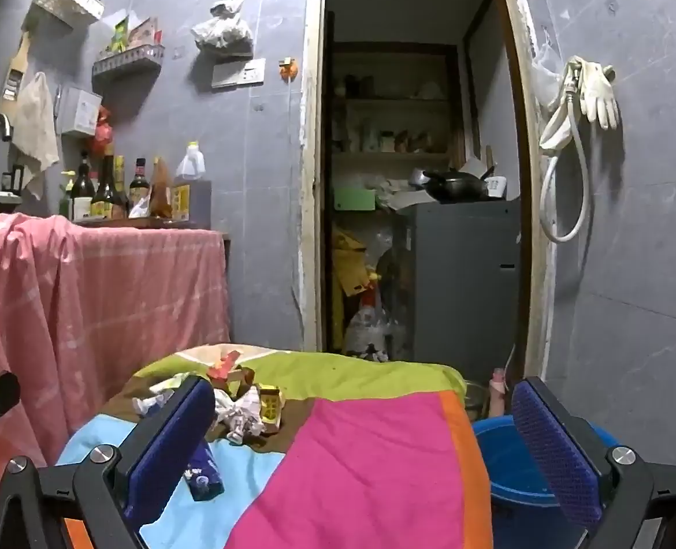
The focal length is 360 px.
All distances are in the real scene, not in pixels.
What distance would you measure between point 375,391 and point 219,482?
0.269 meters

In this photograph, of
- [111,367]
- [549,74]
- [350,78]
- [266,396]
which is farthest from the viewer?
[350,78]

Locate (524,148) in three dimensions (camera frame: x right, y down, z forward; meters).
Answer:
(0.602, -0.414, 0.986)

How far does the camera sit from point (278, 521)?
0.220 meters

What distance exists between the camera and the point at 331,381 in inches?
20.38

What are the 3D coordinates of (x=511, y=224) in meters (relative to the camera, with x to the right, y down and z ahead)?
(0.700, -0.206, 1.313)

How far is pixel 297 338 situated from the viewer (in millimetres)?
1014

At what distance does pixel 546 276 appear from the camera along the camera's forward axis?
948mm

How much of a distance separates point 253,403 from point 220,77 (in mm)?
976

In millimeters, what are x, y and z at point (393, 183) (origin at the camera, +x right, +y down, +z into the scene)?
(349, -584, 2203)

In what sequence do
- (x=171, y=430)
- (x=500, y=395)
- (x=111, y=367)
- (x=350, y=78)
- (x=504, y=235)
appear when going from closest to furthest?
1. (x=171, y=430)
2. (x=111, y=367)
3. (x=500, y=395)
4. (x=504, y=235)
5. (x=350, y=78)

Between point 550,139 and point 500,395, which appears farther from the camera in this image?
point 500,395

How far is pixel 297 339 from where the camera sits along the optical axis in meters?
1.014

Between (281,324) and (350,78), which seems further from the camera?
(350,78)

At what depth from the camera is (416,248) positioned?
1.320 metres

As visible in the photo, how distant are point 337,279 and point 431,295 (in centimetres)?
68.2

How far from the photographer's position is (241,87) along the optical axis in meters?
0.945

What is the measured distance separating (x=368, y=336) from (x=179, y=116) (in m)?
1.391

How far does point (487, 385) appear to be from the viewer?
127.9 cm

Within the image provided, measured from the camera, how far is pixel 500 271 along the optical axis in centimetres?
132.7

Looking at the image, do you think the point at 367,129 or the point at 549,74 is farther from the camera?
the point at 367,129

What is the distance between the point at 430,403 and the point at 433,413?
2.3cm

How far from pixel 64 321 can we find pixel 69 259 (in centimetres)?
7.8
